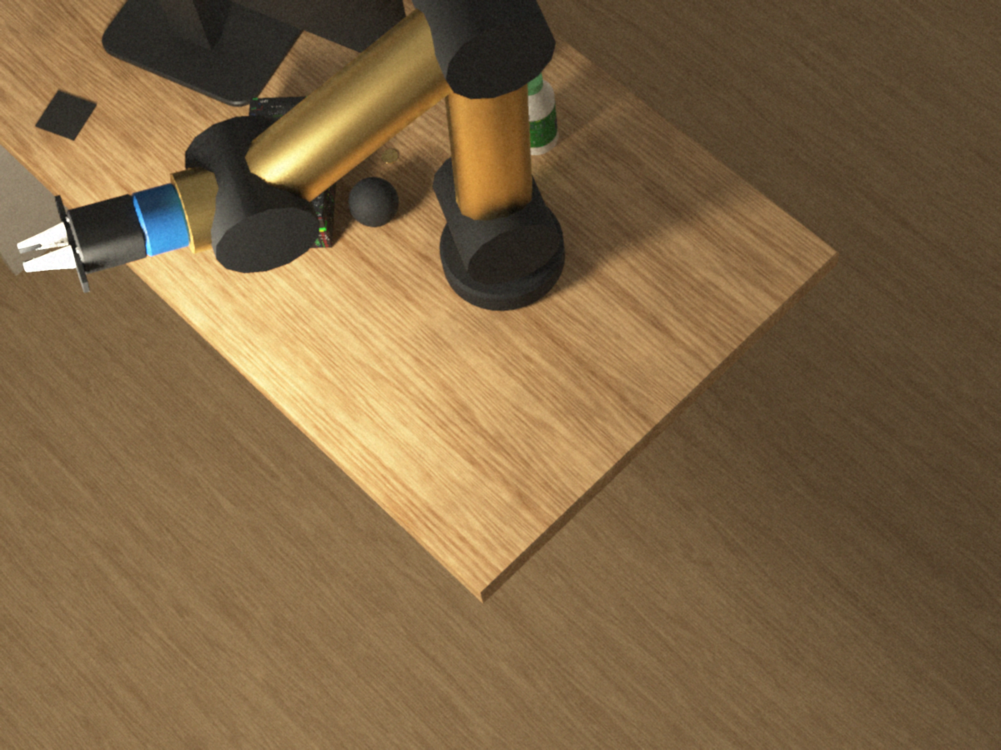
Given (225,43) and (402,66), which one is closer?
(402,66)

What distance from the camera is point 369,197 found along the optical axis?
81.71 inches

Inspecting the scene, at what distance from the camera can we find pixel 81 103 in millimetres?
2231

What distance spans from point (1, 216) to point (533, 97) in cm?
117.7

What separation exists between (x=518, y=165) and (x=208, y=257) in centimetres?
43.9

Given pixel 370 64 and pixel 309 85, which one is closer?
pixel 370 64

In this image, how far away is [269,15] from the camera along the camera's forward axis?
214.9cm

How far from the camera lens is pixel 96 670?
8.938 ft

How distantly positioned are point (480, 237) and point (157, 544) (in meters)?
1.072

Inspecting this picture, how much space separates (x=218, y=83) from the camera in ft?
7.275

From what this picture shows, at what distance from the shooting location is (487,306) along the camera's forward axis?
6.726 ft

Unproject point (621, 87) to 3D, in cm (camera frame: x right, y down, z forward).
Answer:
(14.0, -33.4, 217.7)

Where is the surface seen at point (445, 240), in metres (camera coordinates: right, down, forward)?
(-0.060, -0.149, 2.066)

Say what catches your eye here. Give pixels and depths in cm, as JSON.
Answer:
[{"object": "tile", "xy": [66, 115], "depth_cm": 222.5}, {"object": "ball", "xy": [374, 202], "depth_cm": 207.5}]

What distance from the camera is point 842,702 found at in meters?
2.607

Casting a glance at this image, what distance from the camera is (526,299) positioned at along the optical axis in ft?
6.703

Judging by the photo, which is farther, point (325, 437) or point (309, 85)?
point (309, 85)

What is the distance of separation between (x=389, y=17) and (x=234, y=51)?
296 millimetres
